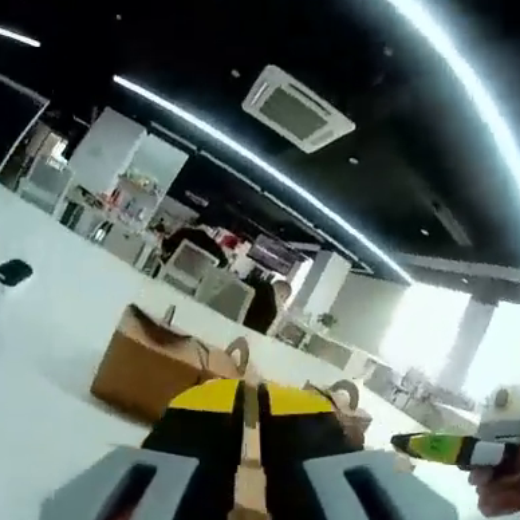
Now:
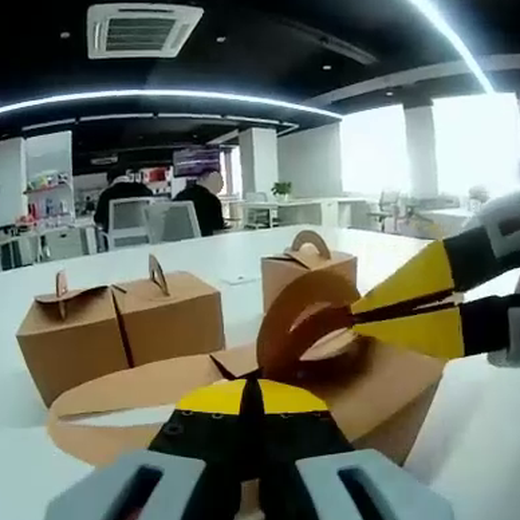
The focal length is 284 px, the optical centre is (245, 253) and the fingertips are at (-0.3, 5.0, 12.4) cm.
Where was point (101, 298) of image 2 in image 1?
[187, 343]
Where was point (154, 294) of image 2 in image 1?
[231, 368]
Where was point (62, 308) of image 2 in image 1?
[159, 333]
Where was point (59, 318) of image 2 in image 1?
[155, 339]
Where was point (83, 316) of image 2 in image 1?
[176, 352]
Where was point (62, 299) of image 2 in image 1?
[169, 329]
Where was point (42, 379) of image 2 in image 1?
[105, 373]
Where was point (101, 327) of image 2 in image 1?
[186, 369]
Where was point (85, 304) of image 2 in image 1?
[176, 342]
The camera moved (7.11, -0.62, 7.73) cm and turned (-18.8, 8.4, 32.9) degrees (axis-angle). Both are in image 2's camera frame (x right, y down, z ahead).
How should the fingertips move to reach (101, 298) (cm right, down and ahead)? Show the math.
In image 1: (187, 343)
Lens distortion: too large to triangulate
Depth by eye: about 25.8 cm
Right of the camera: about -14.6 cm
Down from the camera: about 4.5 cm
From the fingertips = (right, down, depth) - fingertips = (-14.6, 4.5, 25.8) - (-0.3, 5.0, 12.4) = (-14.3, -0.5, 13.4) cm
Between the fingers? no
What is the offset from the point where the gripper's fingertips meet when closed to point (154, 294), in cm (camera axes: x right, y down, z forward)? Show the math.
In image 1: (231, 368)
Lens distortion: too large to triangulate
Depth by eye: about 26.6 cm
Right of the camera: about -8.8 cm
Down from the camera: about 4.0 cm
From the fingertips = (right, down, depth) - fingertips = (-8.8, 4.0, 26.6) - (-0.3, 5.0, 12.4) = (-8.5, -1.0, 14.2) cm
Between the fingers? no
